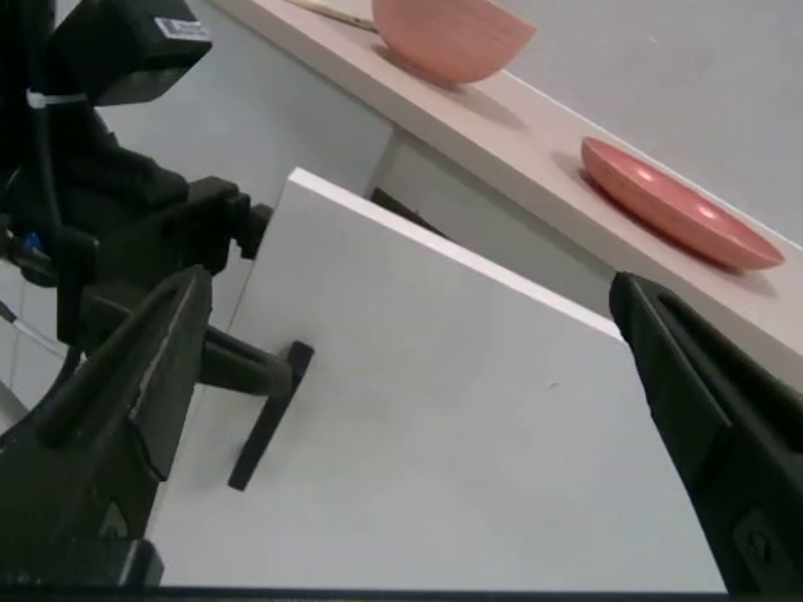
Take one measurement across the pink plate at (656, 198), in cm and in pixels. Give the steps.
True size ≈ 16.1 cm
Edges: (582, 154), (770, 267)
Apparent size = √((770 - 582)² + (267 - 154)²) = 219 px
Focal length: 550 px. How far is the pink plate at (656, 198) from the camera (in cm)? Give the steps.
Depth = focal length · true size / apparent size = 550 · 16.1 / 219 = 40.4 cm
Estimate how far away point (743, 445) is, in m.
0.079
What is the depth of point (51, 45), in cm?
20.7
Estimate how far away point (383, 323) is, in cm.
26.7
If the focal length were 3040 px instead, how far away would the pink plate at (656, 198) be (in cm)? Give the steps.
Depth = focal length · true size / apparent size = 3040 · 16.1 / 219 = 223.5 cm
